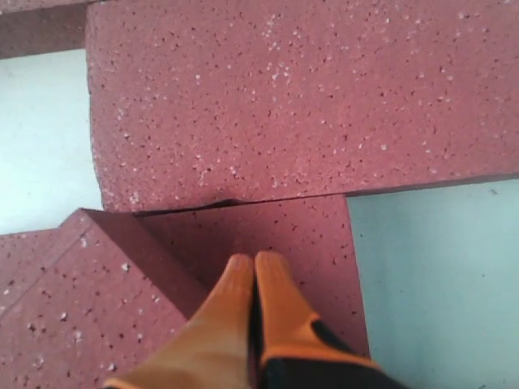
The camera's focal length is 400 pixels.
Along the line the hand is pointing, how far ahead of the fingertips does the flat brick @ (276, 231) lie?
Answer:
68 mm
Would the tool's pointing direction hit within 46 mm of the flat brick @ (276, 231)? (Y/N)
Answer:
Y
